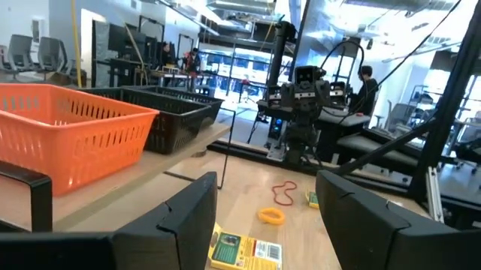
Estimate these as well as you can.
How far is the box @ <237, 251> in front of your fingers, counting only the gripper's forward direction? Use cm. 18 centimetres
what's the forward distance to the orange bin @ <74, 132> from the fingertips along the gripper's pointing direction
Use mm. 53 millimetres
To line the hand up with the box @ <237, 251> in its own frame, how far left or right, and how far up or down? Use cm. 2 centimetres to the left, 22 centimetres down
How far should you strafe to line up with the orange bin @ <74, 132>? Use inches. 5 inches to the left
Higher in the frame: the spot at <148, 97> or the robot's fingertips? the spot at <148, 97>
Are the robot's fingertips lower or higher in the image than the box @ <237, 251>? higher
